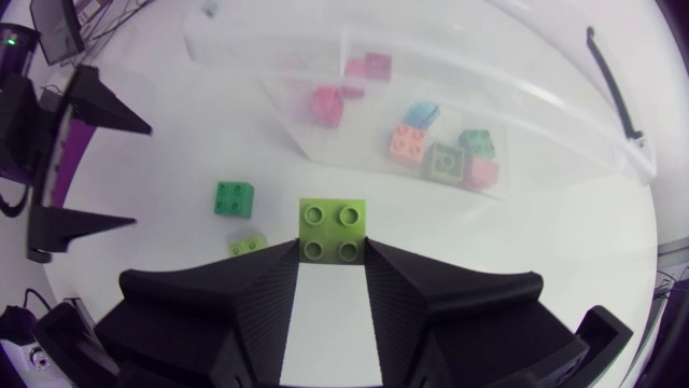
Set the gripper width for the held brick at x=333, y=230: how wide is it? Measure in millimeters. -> 29 mm
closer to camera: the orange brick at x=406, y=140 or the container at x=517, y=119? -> the container
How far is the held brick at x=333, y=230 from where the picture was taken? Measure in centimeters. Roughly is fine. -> 11 cm
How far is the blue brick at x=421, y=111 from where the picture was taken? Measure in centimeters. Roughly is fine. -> 10 cm
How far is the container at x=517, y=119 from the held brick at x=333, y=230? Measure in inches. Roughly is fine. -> 4 in
